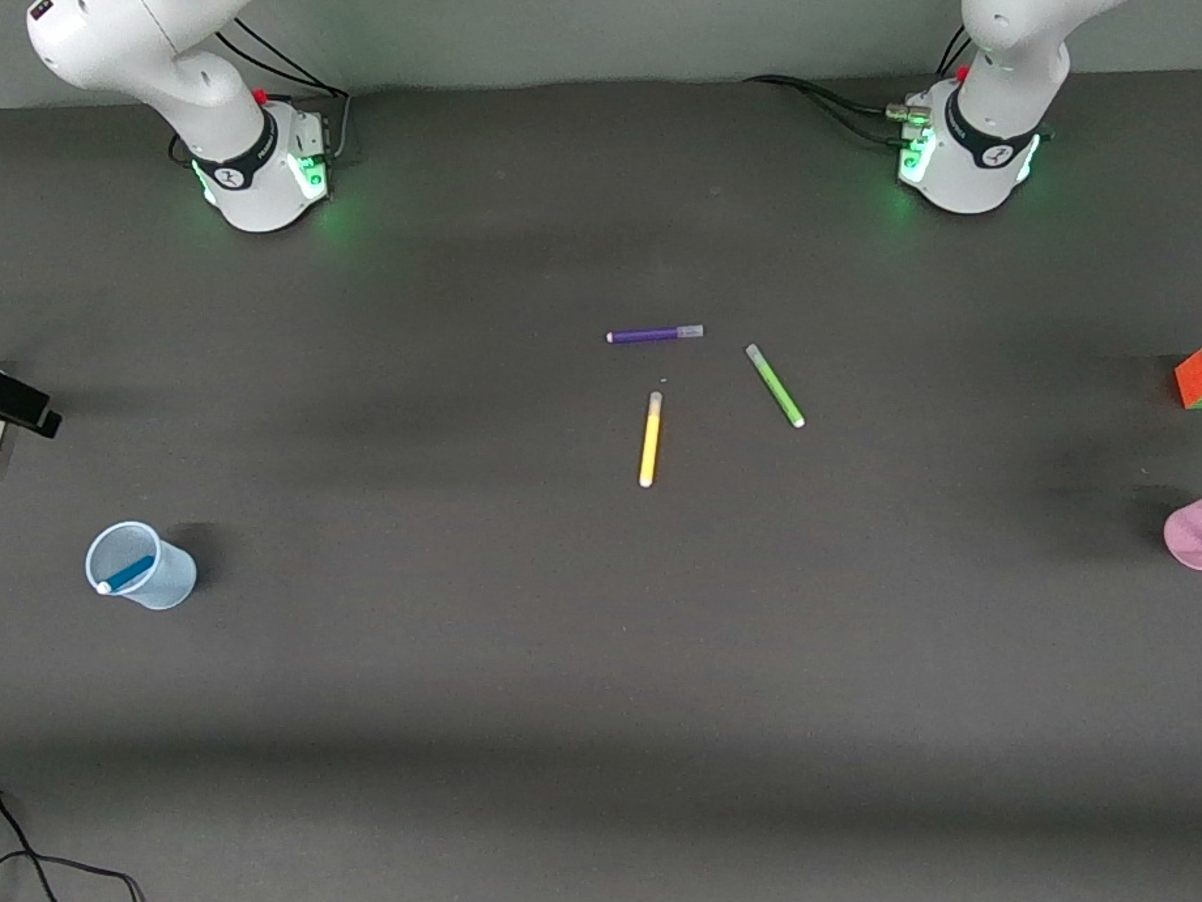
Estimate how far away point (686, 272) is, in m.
1.21
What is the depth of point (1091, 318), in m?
1.16
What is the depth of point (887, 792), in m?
0.96
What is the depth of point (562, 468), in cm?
111.7
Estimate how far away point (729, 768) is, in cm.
98.2
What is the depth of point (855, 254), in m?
1.21
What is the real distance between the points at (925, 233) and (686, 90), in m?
0.43
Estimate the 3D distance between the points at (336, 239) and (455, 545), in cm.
51.2
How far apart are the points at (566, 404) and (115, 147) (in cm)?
84.8
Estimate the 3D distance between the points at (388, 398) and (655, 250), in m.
0.43
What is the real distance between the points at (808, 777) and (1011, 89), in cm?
85.3
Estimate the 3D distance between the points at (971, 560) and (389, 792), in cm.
75.0
